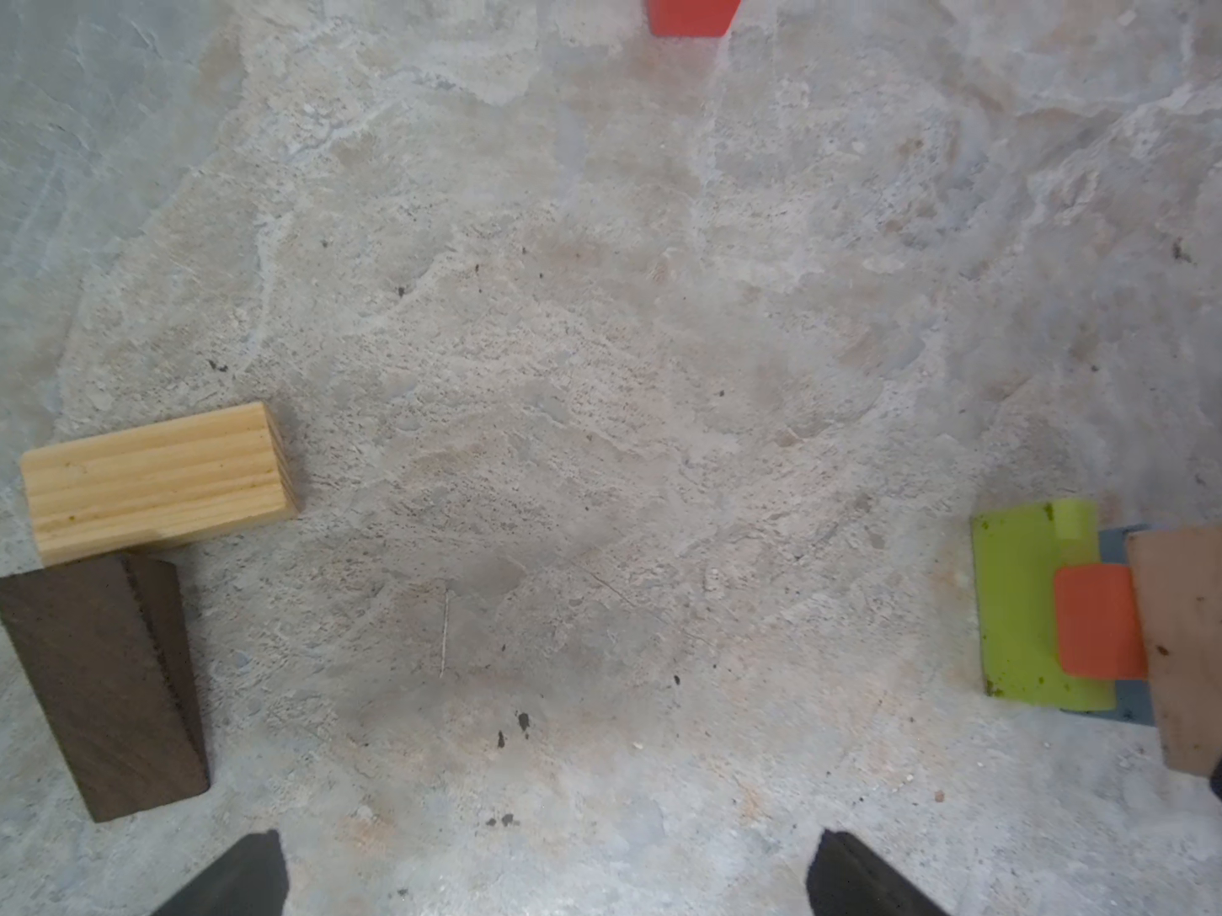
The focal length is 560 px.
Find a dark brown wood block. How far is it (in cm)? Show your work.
Location: (90, 615)
Endpoints: (78, 562), (133, 812)
Apparent size = sqrt((133 - 78)^2 + (812 - 562)^2) = 256 px
Real size: about 6.4 cm
Distance from the camera = focal length * real size / apparent size = 560 * 6.4 / 256 = 14.0 cm
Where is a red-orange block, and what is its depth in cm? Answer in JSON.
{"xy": [1095, 601], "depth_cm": 15.9}
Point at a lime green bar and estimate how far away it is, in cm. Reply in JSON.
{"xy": [1039, 538], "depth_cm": 17.9}
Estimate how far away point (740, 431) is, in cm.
19.4
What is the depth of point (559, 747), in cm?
17.2
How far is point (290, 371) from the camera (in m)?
0.17
